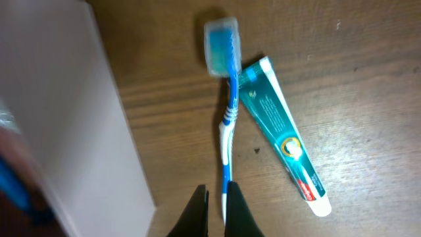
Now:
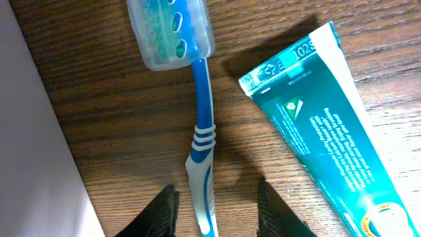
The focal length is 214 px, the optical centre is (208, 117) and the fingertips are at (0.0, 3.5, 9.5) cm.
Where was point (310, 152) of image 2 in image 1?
[260, 115]
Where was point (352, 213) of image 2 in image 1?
[277, 142]
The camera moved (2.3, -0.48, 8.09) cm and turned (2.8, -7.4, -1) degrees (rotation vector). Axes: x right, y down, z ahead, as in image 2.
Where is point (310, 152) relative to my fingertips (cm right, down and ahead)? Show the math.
In image 1: (260, 115)
Lens distortion: small
Corrected for the turn = (260, 115) rotated by (-2.8, 7.4, 1) degrees = (290, 127)
Parallax in y = 127 - 152 = -25 px
Pixels from centre = 127 - 117 = 10 px
Depth = (focal length * move down - pixels from centre * move ahead) / parallax = (214 * (-0.48) - 10 * 8.09) / (-25) = (-102.72 - 80.9) / (-25) = -183.62 / (-25) = 7.3 cm
Right of the camera = (x - centre x) * depth / focal length = (310 - 208) * 7.3 / 214 = 3.5 cm
Down from the camera = (y - centre y) * depth / focal length = (152 - 117) * 7.3 / 214 = 1.2 cm
Offset = (right, down, depth) - fingertips = (3.5, 1.2, 7.3) - (0.0, 3.5, 9.5) = (3.5, -2.3, -2.2) cm
Between the fingers? no
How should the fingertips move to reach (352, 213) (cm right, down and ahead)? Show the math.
In image 1: (277, 142)
Lens distortion: small
Corrected for the turn = (277, 142) rotated by (-2.8, 7.4, 1) degrees = (309, 156)
Parallax in y = 156 - 213 = -57 px
Pixels from centre = 156 - 117 = 39 px
Depth = (focal length * move down - pixels from centre * move ahead) / parallax = (214 * (-0.48) - 39 * 8.09) / (-57) = (-102.72 - 315.51) / (-57) = -418.23 / (-57) = 7.3 cm
Right of the camera = (x - centre x) * depth / focal length = (352 - 208) * 7.3 / 214 = 4.9 cm
Down from the camera = (y - centre y) * depth / focal length = (213 - 117) * 7.3 / 214 = 3.3 cm
Offset = (right, down, depth) - fingertips = (4.9, 3.3, 7.3) - (0.0, 3.5, 9.5) = (4.9, -0.2, -2.2) cm
Between the fingers? no
